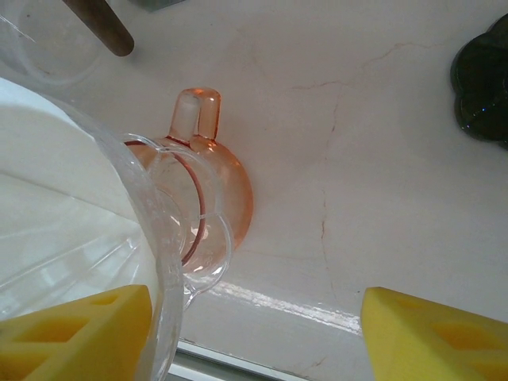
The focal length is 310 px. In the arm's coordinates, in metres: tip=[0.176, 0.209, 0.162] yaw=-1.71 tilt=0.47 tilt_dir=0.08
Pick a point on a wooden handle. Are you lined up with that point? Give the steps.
Wooden handle: at (96, 13)
Spot straight below the gripper: (277, 233)
Error right in the picture ≈ -0.108 m
Error up in the picture ≈ 0.140 m
Picture right, in the arm's axes = (cos(yaw), sin(yaw)) = (cos(-1.71), sin(-1.71)) = (-0.139, -0.990)
Picture up, in the arm's axes = (-sin(yaw), cos(yaw)) = (0.990, -0.139)
Move = error right × picture right + error up × picture up = -0.108 × (-0.139, -0.990) + 0.140 × (0.990, -0.139) = (0.154, 0.087) m
New position = tip + move = (0.176, 0.209) + (0.154, 0.087) = (0.330, 0.296) m
Distance to move = √(0.154² + 0.087²) = 0.177 m
Lined up (within 0.02 m)? 0.177 ≥ 0.02, so no
